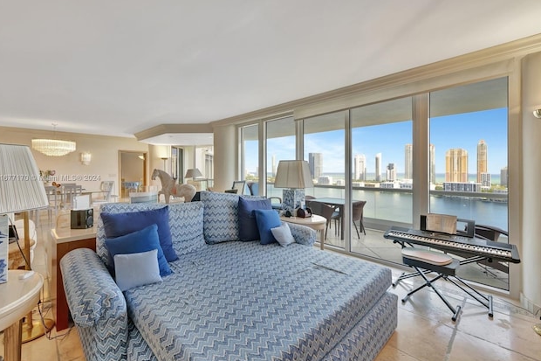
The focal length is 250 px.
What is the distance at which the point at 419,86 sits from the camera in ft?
9.78

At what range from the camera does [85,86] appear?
3.53 m

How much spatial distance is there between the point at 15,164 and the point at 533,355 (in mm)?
3453

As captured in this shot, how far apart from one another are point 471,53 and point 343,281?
2.65 metres

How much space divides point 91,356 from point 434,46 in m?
3.59

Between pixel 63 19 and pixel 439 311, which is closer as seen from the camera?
pixel 63 19

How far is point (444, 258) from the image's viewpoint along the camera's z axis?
242 cm

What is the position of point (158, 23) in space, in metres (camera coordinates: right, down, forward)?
(-0.93, -1.30, 2.03)

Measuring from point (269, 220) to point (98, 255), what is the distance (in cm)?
152

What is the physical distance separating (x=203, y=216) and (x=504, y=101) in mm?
3378

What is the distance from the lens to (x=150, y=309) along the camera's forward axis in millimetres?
1375

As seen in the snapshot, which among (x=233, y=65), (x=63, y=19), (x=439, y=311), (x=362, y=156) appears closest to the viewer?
(x=63, y=19)

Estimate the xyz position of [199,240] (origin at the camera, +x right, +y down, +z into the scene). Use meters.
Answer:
(-0.70, 0.60, 2.45)

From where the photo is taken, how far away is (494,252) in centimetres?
213

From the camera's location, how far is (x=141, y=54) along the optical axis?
2.58m

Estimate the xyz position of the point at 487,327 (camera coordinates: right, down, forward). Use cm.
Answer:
(182, 123, 212)

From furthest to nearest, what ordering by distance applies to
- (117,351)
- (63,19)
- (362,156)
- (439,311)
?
(362,156)
(439,311)
(63,19)
(117,351)

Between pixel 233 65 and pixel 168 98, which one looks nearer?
pixel 233 65

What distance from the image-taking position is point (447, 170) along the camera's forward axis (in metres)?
2.98

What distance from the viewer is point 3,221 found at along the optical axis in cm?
132

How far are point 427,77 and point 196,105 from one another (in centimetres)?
363

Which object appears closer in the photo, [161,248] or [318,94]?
[161,248]

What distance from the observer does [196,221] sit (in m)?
2.47
